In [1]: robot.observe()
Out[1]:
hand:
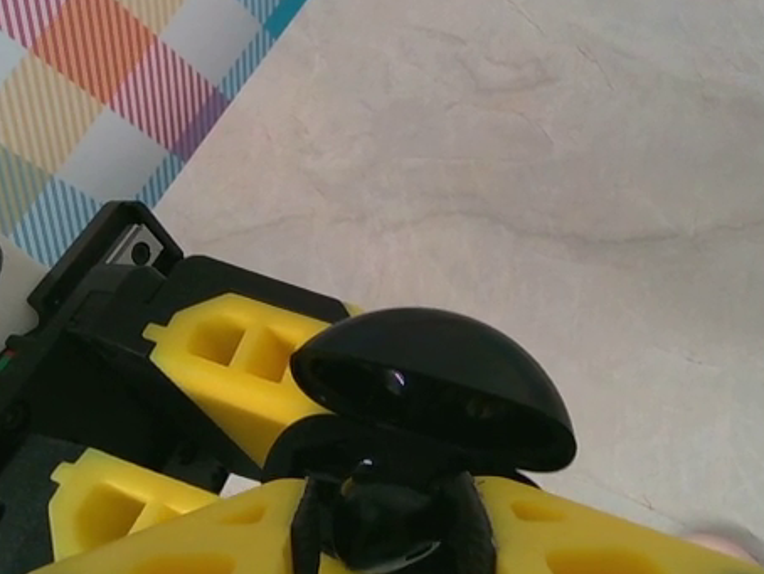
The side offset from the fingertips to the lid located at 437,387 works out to 0.8 cm to the right.
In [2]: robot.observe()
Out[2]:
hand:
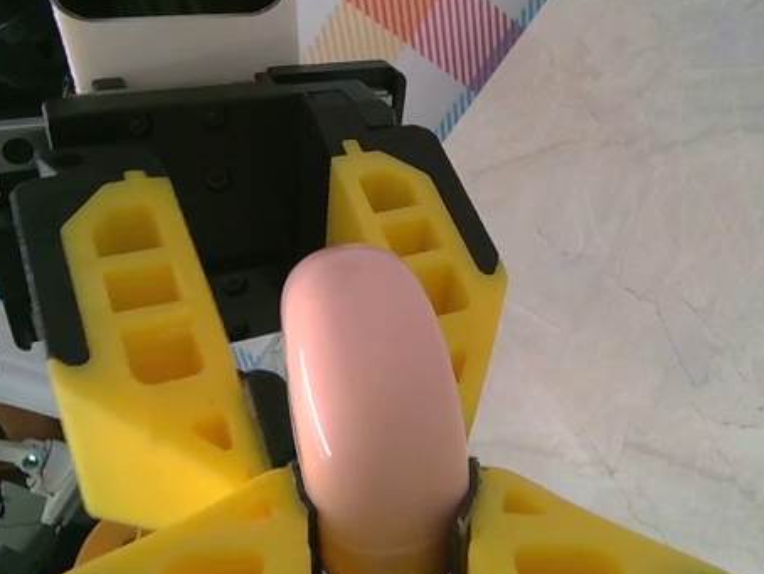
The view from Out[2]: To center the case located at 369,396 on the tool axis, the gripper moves 0.2 cm to the left and 2.6 cm up.
